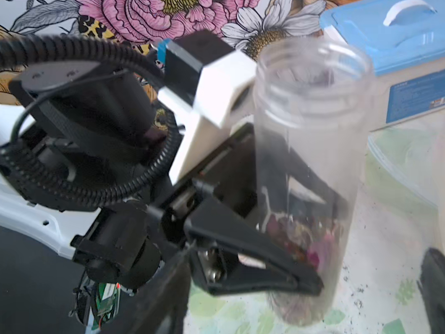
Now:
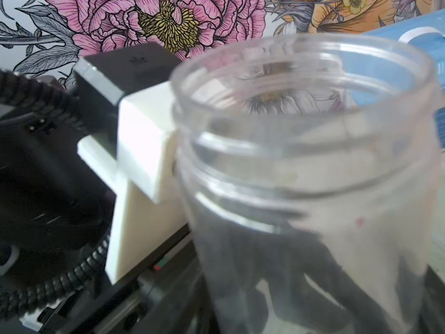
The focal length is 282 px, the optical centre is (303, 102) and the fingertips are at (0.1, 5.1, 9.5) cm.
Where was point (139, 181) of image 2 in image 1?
[209, 116]
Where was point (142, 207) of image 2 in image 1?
[203, 132]
